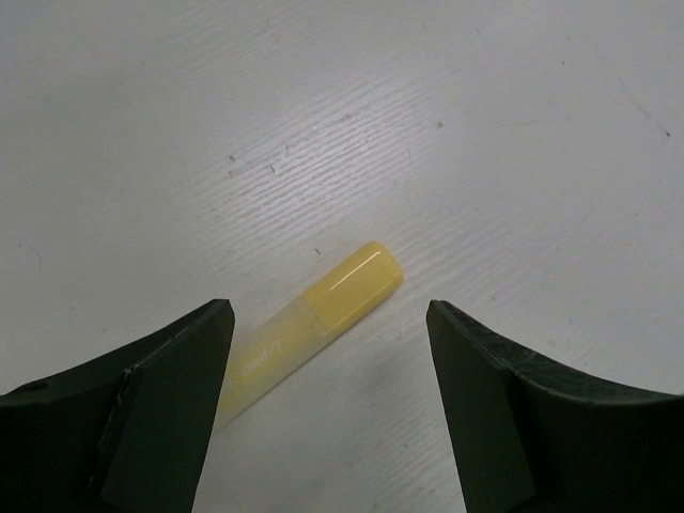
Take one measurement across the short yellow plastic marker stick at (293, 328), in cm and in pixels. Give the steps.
Physical size: about 2.4 cm
Endpoints: (280, 310), (314, 355)
Apparent size = sqrt((314 - 280)^2 + (355 - 310)^2) = 56 px
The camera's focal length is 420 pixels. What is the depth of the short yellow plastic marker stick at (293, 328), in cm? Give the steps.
Distance = focal length * physical size / apparent size = 420 * 2.4 / 56 = 18.0 cm
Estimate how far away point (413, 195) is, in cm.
19.9
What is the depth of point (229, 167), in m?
0.19
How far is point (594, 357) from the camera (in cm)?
20.0
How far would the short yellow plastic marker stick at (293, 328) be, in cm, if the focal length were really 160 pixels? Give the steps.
Distance = focal length * physical size / apparent size = 160 * 2.4 / 56 = 6.9 cm
